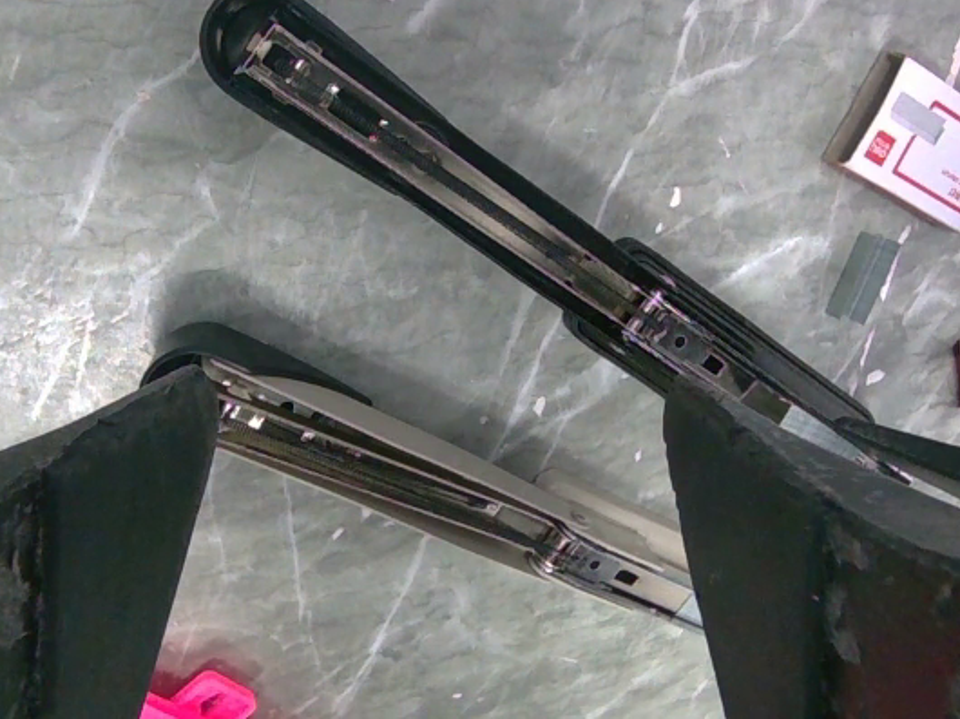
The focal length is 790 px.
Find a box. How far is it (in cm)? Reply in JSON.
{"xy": [921, 143], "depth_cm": 26.1}
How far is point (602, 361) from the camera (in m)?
0.269
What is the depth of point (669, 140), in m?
0.245
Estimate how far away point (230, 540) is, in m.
0.252
